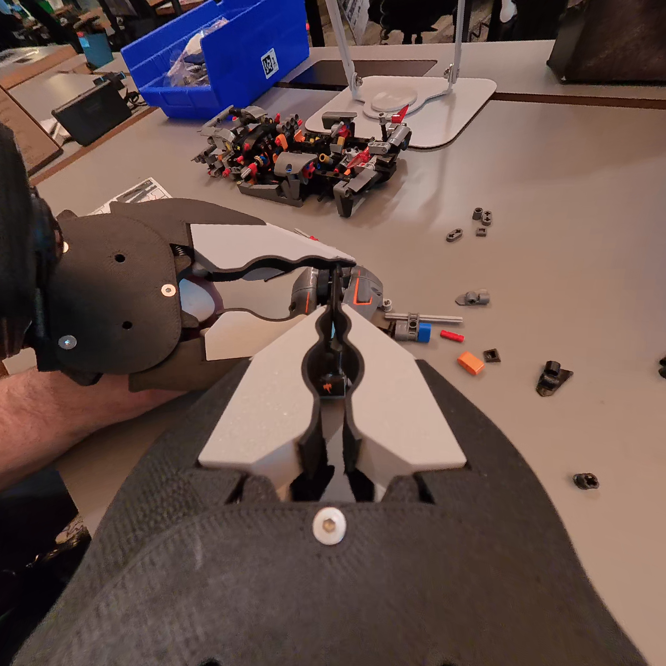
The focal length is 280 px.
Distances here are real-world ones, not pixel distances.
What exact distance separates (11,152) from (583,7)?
0.52 metres

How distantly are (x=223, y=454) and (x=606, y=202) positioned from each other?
333 mm

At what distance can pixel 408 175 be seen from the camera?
30.8 centimetres

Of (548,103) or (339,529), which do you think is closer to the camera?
(339,529)

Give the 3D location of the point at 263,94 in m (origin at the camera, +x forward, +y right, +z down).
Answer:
(0.524, -0.130, -0.447)

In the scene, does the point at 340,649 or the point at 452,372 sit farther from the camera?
the point at 452,372

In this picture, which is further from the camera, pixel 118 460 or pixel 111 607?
pixel 118 460

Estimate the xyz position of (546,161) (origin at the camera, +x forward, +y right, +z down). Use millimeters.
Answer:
(274, 210, -168)

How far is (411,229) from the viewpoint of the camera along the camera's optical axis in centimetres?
26.5

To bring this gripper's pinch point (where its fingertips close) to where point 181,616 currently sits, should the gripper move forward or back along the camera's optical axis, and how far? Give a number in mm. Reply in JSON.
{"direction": "back", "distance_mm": 113}

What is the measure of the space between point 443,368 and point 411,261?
4.00 inches

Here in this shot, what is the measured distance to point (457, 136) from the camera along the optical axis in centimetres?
32.7

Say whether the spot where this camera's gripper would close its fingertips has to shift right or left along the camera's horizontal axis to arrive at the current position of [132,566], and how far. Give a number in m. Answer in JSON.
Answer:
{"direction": "left", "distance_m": 0.032}

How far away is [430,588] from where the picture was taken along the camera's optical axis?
4.3 cm

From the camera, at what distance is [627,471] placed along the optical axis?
14.3 cm

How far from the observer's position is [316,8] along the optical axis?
1.74 metres

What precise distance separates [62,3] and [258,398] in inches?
279.25

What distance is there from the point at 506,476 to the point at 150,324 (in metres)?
0.14

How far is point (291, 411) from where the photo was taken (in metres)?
0.08

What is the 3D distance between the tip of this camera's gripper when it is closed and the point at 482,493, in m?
0.11

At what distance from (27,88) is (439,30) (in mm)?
2794

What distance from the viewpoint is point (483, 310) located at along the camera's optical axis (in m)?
0.21

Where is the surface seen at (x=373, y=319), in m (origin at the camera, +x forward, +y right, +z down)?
(0.218, 0.032, -0.010)

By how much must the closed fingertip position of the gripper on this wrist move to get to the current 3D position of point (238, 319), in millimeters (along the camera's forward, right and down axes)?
(-6, -50, 8)

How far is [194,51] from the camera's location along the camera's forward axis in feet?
1.69

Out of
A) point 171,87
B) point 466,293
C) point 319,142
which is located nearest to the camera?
point 466,293

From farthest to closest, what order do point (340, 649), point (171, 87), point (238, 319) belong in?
point (171, 87) → point (238, 319) → point (340, 649)
